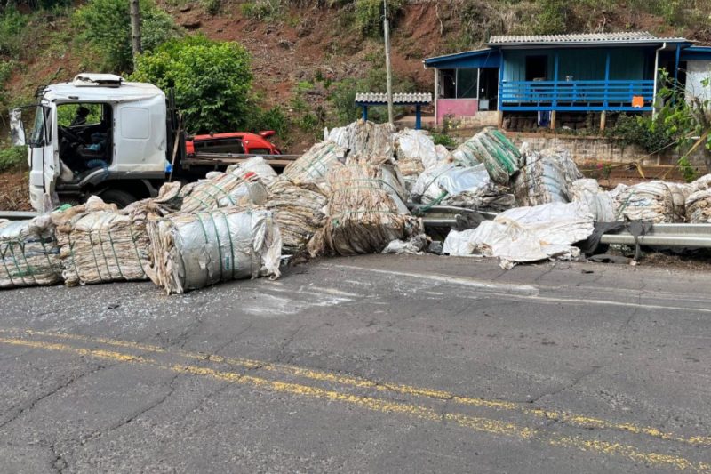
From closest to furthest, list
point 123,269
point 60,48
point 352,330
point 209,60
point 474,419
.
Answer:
point 474,419, point 352,330, point 123,269, point 209,60, point 60,48

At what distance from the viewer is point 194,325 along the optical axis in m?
6.34

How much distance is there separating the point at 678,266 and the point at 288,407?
5.88 metres

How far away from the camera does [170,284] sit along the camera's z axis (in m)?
7.43

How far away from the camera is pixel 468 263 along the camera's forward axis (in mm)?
8586

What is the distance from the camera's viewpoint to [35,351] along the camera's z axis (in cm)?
589

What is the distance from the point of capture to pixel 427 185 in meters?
10.6

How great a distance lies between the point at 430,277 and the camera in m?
7.82

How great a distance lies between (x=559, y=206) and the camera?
9344 millimetres

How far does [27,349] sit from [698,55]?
26358mm

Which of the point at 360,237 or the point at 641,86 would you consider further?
the point at 641,86

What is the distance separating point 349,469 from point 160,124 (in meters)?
9.21

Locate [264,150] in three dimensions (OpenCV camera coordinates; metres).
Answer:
(-2.39, -2.27, 17.73)

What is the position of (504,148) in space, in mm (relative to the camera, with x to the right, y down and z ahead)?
(2451, -1463, 11109)

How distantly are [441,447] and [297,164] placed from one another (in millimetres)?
7495

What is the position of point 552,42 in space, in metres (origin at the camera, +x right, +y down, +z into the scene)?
(7.18, -7.10, 24.62)

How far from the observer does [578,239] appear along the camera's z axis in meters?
8.66

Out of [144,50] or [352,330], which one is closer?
[352,330]

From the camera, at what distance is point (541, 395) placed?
457 centimetres

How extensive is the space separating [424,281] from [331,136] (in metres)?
5.12

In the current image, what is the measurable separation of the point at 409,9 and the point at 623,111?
1394 cm

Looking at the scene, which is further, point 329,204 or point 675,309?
point 329,204

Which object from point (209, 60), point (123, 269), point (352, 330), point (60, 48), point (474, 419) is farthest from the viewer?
point (60, 48)
